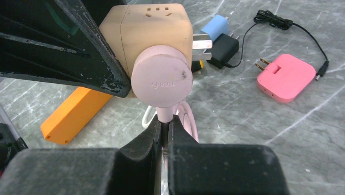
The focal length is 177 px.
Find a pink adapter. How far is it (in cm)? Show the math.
Location: (286, 77)
Edges: (268, 95), (294, 56)
Apparent size = sqrt((294 - 268)**2 + (95 - 56)**2) = 47 px
Real size ~ 6.9 cm
Depth = focal length * real size / apparent size = 177 * 6.9 / 47 = 26.0 cm
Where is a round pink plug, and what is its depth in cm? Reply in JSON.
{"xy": [162, 81], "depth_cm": 10.0}
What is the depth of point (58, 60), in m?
0.10
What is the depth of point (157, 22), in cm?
10.7
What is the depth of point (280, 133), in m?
0.23
